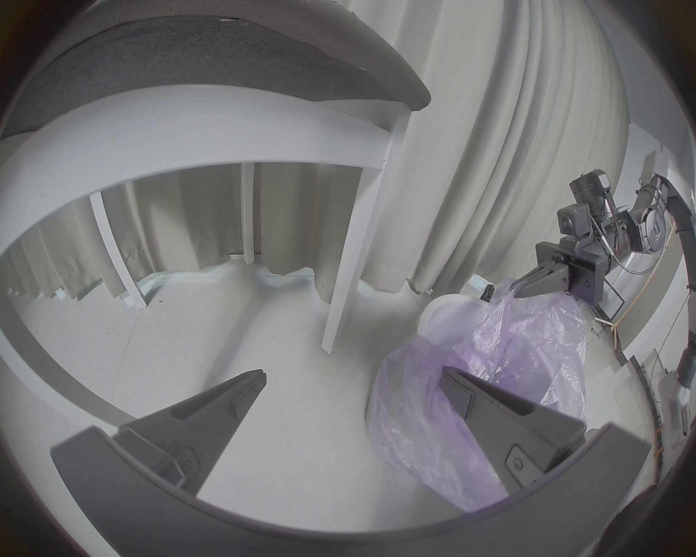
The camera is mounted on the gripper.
Quick sanity check: the point at (382, 150) more than 90 mm out from the camera? Write 1 for yes and 0 for no.
1
Give the depth of the point at (462, 242) relative to the camera.
The camera is 472 mm from the point at (462, 242).
The point at (337, 439) and the point at (465, 174): which of them is farther from the lens?
The more distant is the point at (465, 174).
What's the camera depth reading for the point at (507, 247)?
It's roughly 681 mm from the lens.
Report the point-to-point distance between the point at (462, 242) and the point at (299, 252).
It's about 453 mm.
Could you estimate how far the point at (209, 268) is from the camera?
Close to 490 mm.
What's the as-the-crow-flies distance from the point at (337, 439) to the point at (465, 174)?
approx 627 mm
